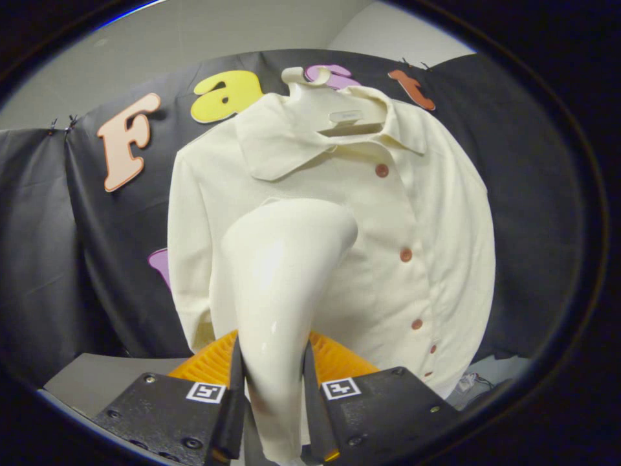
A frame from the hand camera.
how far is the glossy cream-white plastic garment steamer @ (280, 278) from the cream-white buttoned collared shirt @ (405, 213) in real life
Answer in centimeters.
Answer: 15.8 cm
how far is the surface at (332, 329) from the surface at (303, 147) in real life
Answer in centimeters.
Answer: 20.4 cm
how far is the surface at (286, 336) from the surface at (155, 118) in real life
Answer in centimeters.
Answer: 72.0 cm
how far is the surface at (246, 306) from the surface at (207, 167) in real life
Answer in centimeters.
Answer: 16.5 cm
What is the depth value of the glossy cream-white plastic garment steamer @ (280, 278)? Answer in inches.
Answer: 4.3 in
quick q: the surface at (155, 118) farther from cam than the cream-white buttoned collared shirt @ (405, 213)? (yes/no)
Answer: Yes
